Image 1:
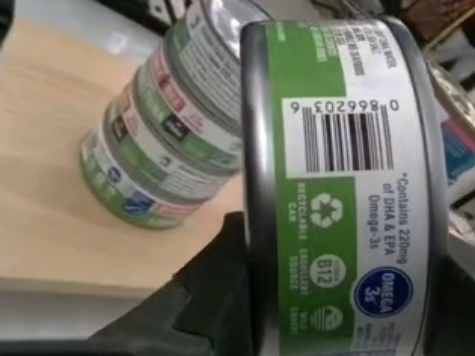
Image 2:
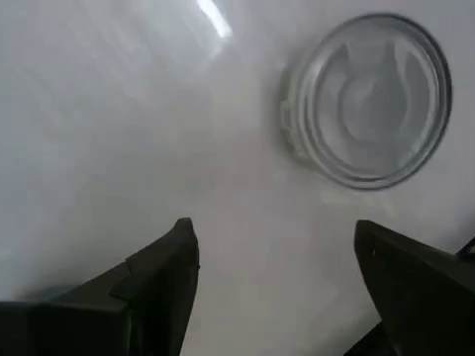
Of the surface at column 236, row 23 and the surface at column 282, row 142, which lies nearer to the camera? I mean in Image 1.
The surface at column 282, row 142

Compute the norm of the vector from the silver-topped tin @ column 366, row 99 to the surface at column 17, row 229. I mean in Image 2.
20.3 cm

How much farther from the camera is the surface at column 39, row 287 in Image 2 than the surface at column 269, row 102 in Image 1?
10.2 cm

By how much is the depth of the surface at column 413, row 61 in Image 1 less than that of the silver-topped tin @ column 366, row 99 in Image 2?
7.3 cm

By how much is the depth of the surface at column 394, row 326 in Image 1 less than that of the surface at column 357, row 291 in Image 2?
13.4 cm

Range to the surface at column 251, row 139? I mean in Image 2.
19.0 cm

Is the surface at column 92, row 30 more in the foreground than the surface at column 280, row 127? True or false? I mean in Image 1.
False

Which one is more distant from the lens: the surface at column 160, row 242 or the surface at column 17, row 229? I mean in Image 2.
The surface at column 17, row 229

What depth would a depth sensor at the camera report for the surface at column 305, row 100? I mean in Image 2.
15.9 cm

